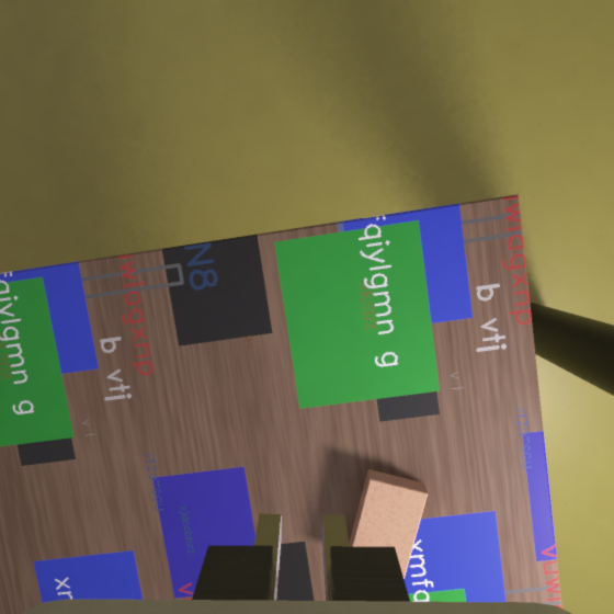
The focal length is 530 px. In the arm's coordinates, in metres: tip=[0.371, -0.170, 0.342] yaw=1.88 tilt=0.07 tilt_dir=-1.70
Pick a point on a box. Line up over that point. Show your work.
Box: at (389, 514)
Spot straight below the gripper: (325, 343)
Offset right in the picture: about 0.061 m
Offset up in the picture: about -0.151 m
Picture right, in the arm's axes = (cos(yaw), sin(yaw)) = (cos(1.88), sin(1.88)) = (-0.304, 0.953)
Picture up, in the arm's axes = (-sin(yaw), cos(yaw)) = (-0.953, -0.304)
Move = offset right * picture right + offset up * picture up = 0.061 * (-0.304, 0.953) + (-0.151) * (-0.953, -0.304) = (0.125, 0.104) m
New position = tip + move = (0.371, -0.170) + (0.125, 0.104) = (0.496, -0.066) m
Length of the move = sqrt(0.125^2 + 0.104^2) = 0.163 m
Already lined up (within 0.02 m)? 0.163 >= 0.02, so no
